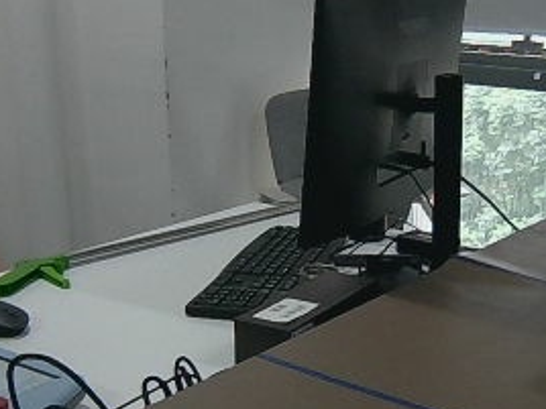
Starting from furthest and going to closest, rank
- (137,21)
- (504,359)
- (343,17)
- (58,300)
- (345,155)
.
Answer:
(137,21) → (58,300) → (345,155) → (343,17) → (504,359)

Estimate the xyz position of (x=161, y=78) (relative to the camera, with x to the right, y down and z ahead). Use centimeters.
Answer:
(-28.2, -32.3, 253.5)

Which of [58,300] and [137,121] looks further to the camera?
[137,121]

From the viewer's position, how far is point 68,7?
8.808 feet

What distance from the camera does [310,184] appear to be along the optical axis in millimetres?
1161

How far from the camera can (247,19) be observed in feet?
9.039

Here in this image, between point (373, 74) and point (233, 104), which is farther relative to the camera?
point (233, 104)

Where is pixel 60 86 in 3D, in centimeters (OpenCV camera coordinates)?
(-58.3, -32.2, 275.1)

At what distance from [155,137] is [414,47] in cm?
131.8

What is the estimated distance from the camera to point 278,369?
0.915m

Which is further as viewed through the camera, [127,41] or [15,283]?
[127,41]

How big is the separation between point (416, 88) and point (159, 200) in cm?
133.0

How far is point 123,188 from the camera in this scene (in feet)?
8.861

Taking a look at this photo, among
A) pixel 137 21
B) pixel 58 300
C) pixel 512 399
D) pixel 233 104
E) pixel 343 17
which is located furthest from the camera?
pixel 233 104

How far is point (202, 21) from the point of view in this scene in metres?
2.616

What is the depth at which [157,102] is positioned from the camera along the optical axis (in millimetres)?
2562

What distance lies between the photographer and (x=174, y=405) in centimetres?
84.1

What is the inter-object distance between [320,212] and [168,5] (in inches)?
56.69

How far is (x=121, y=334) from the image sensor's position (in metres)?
1.287

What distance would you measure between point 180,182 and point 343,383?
5.841 feet

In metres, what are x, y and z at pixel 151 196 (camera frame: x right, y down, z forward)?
(-0.326, -0.019, 2.644)

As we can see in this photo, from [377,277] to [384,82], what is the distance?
0.272m

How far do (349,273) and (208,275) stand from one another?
0.896ft
